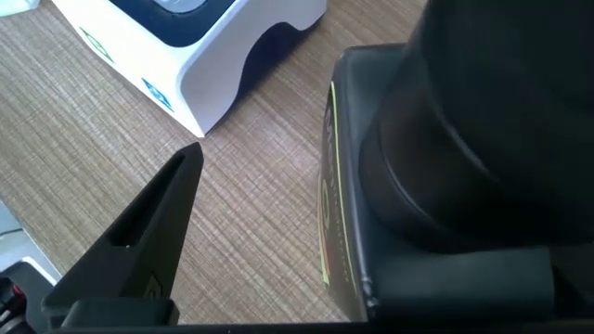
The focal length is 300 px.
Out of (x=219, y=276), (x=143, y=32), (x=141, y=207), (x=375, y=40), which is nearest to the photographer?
(x=141, y=207)

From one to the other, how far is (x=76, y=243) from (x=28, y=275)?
0.97 inches

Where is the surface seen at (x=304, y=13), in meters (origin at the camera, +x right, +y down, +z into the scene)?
(0.004, -0.081, 0.160)

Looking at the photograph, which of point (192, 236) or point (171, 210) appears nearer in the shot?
point (171, 210)

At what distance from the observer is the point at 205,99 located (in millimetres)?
139

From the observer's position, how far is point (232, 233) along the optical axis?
153 mm

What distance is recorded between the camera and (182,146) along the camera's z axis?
0.17m

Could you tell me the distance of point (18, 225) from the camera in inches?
5.96

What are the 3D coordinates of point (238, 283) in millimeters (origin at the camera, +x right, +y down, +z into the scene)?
(-29, 58, 147)

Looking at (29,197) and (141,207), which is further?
(29,197)

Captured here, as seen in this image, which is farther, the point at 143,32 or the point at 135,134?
the point at 135,134

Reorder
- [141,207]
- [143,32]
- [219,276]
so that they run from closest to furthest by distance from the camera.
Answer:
[141,207], [143,32], [219,276]

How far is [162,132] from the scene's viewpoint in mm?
168

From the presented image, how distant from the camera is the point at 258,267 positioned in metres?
0.15

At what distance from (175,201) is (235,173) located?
0.07 m

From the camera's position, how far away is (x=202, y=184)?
0.16 metres

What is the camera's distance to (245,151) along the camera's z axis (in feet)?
0.54

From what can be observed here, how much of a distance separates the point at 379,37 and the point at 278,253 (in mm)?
140

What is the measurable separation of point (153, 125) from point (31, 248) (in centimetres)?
8.5

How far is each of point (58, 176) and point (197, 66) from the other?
0.362 feet

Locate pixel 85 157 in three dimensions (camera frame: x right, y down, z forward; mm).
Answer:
(-117, -4, 166)

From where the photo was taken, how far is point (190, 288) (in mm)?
147

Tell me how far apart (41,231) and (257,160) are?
0.12 m
